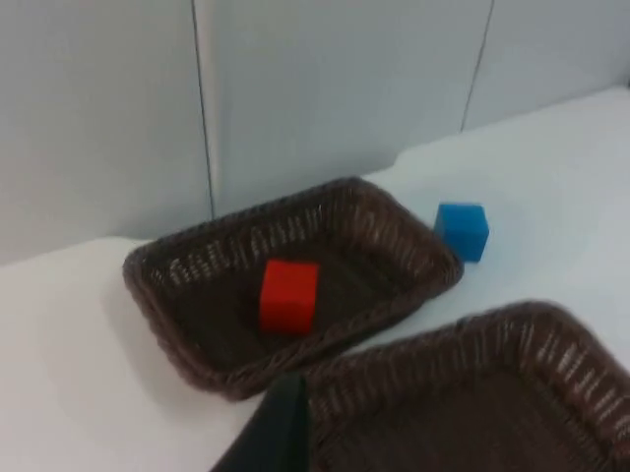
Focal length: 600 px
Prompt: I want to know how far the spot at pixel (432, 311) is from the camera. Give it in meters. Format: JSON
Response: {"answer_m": 0.625}

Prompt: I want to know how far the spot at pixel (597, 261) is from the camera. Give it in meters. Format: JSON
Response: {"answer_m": 0.700}

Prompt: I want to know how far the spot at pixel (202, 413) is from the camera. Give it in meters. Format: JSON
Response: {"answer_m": 0.521}

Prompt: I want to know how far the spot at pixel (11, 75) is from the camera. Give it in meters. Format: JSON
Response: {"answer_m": 0.521}

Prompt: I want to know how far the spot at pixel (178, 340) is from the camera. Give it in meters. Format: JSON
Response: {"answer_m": 0.492}

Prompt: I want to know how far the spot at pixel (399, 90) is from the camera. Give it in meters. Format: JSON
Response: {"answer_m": 0.777}

